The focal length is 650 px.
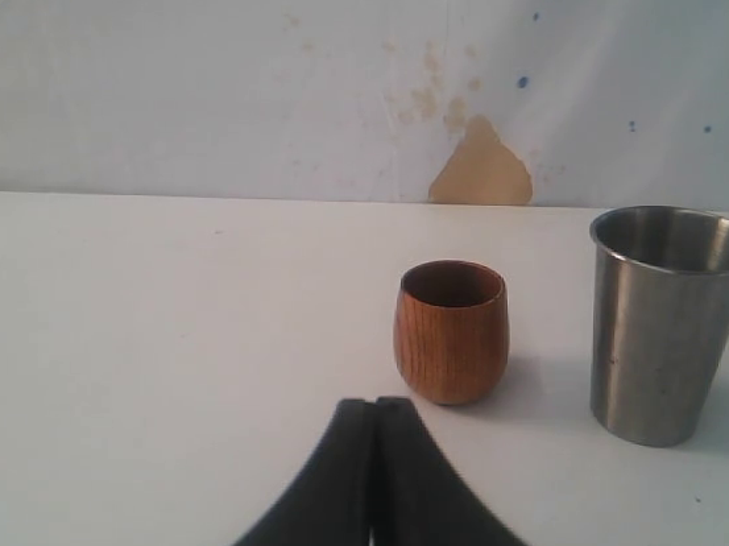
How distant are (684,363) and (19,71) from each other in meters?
0.694

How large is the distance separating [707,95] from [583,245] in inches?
7.08

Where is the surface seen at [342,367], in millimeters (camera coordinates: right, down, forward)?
(-16, 67, 463)

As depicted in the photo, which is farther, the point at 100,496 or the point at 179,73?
the point at 179,73

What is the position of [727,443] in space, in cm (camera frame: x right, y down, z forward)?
(21.6, 10.2, 39.3)

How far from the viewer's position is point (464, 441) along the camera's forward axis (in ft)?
1.303

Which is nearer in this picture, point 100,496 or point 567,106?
point 100,496

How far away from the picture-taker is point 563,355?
0.472 meters

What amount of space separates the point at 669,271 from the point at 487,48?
14.23 inches

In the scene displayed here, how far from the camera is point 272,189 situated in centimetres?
72.6

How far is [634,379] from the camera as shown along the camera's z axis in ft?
1.223

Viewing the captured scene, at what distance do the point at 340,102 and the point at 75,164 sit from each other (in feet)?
1.052

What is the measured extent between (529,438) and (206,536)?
194mm

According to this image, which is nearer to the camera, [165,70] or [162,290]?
[162,290]

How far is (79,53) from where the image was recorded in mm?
678

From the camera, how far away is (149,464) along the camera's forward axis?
38.2 centimetres

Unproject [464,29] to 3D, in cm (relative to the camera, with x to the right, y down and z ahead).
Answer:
(9.5, -23.0, 61.3)

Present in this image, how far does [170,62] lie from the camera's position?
66.9cm

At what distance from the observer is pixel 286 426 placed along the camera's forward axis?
0.409m

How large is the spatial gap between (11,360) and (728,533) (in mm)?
466

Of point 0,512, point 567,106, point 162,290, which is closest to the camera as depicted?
point 0,512

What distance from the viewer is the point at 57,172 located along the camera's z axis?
2.476ft

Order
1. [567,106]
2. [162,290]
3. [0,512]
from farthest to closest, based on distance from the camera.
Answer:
[567,106], [162,290], [0,512]
